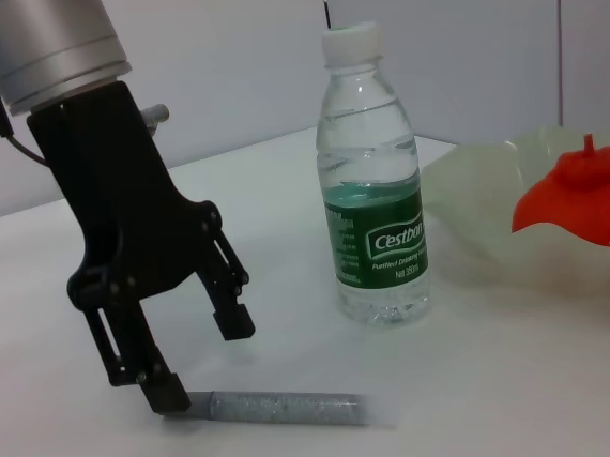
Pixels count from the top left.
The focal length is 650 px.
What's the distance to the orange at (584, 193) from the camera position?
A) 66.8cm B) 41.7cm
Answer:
B) 41.7cm
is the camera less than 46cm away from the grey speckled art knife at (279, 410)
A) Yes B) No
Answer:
A) Yes
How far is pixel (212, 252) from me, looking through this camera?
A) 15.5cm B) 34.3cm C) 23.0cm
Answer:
B) 34.3cm
